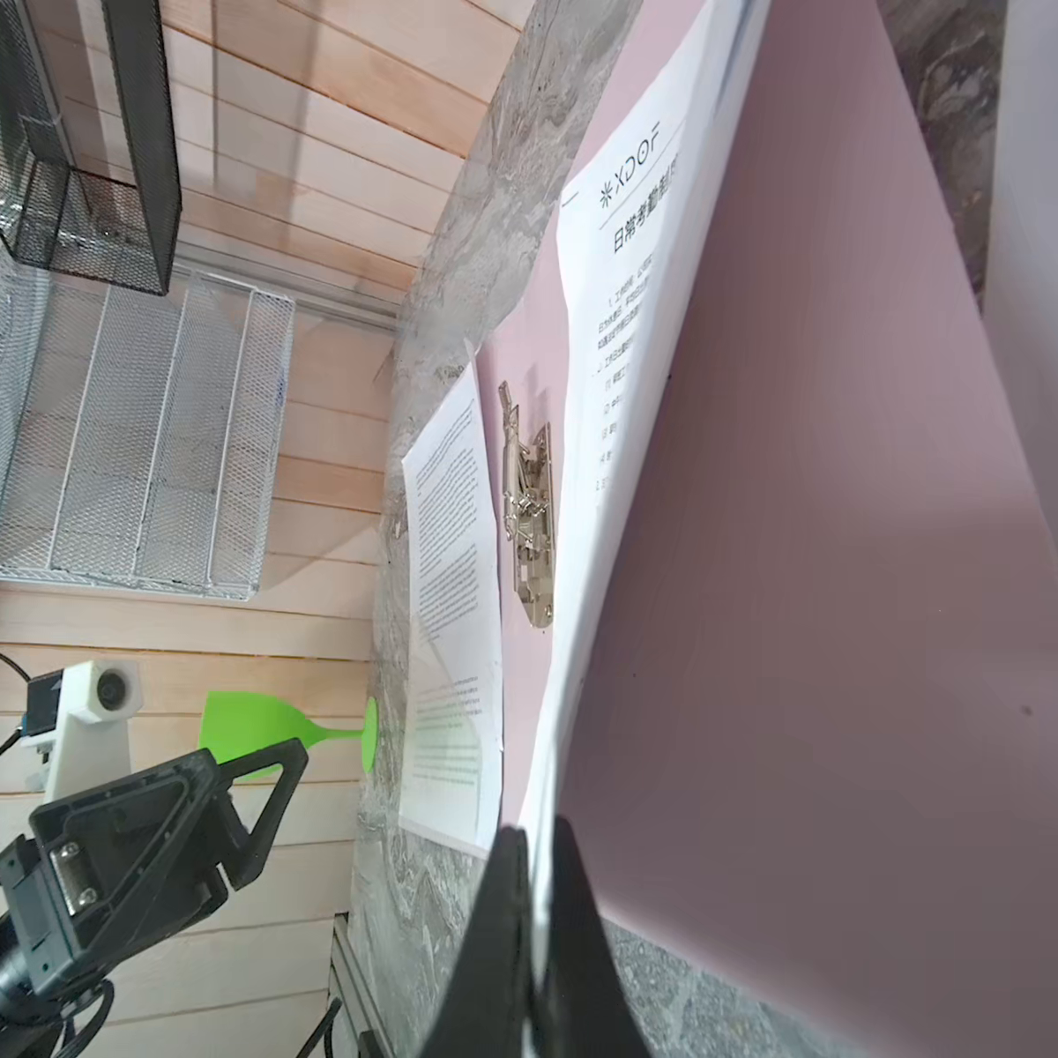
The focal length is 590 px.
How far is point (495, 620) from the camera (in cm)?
35.0
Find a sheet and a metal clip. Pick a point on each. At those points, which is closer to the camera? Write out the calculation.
Sheet: pixel (450, 758), depth ≈ 39.2 cm
Metal clip: pixel (526, 468), depth ≈ 31.7 cm
Depths: 31.7 < 39.2
Answer: metal clip
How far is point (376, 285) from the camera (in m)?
0.81
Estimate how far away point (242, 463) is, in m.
0.66
